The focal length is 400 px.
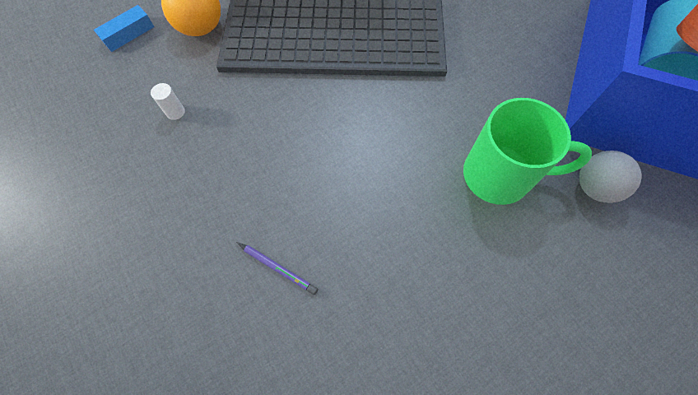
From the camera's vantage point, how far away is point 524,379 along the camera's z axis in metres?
0.382

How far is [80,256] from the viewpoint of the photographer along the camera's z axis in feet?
1.426

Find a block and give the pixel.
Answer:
(124, 28)

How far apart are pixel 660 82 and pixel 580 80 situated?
12.5 centimetres

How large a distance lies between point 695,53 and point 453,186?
0.992 feet

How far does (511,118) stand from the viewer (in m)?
0.427

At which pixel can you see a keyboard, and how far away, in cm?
(334, 37), 53.0 cm

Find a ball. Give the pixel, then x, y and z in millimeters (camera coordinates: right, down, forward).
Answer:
(610, 177), at (269, -21, 409)

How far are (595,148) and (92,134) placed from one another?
0.619 metres

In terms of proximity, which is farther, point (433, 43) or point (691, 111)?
point (433, 43)

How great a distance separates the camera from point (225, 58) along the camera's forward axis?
1.701ft

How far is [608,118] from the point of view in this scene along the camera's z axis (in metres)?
0.432

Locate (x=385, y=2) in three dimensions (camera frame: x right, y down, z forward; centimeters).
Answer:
(5.1, -27.3, 55.4)

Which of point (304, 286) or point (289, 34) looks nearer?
point (304, 286)

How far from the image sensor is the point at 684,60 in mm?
499

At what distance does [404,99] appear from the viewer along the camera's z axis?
20.09 inches

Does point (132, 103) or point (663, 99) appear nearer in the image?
point (663, 99)

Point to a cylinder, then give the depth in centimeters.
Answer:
[167,101], 47.1 centimeters

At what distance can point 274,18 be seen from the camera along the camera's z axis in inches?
21.44

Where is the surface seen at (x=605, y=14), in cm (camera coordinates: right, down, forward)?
(31.3, -22.4, 48.4)

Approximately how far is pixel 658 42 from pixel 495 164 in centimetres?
28.0
